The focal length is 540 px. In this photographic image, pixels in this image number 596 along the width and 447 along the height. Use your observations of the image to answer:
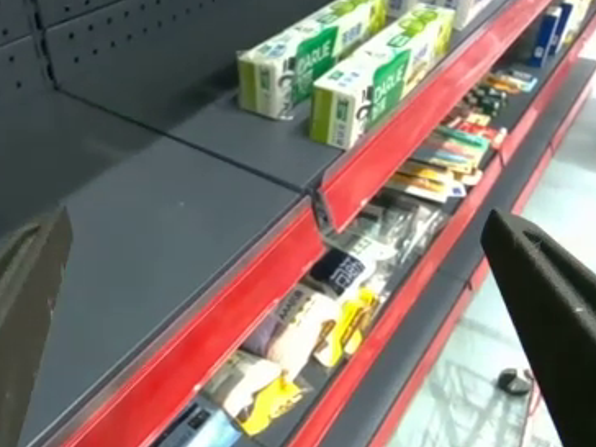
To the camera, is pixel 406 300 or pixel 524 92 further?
pixel 524 92

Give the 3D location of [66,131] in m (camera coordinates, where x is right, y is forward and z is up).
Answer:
(-0.205, 0.463, 0.081)

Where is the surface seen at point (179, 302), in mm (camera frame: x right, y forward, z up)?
(-70, 311, -47)

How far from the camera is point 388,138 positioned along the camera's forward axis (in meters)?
0.48

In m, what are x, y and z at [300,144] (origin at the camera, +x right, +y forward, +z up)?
(0.001, 0.443, 0.062)

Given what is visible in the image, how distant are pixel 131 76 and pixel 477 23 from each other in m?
0.40

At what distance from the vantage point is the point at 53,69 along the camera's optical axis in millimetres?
529

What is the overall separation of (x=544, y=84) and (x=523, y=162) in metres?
0.39

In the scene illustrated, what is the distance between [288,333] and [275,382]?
0.231 feet

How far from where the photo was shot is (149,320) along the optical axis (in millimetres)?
301

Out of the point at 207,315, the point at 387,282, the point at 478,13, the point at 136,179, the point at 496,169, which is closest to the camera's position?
the point at 207,315

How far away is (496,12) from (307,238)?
0.47 m

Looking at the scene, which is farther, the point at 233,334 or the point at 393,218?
the point at 393,218

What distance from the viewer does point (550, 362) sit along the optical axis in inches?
4.53

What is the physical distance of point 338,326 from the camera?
0.78 m

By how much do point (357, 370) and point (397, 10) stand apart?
494mm

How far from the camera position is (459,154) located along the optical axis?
3.854 ft

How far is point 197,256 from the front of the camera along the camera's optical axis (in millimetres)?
341

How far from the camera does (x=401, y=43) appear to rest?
485 mm

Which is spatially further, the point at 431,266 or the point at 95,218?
the point at 431,266

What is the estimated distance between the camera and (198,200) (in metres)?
0.39

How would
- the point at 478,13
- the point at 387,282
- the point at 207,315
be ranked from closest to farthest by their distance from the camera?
the point at 207,315 → the point at 478,13 → the point at 387,282

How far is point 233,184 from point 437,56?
11.24 inches
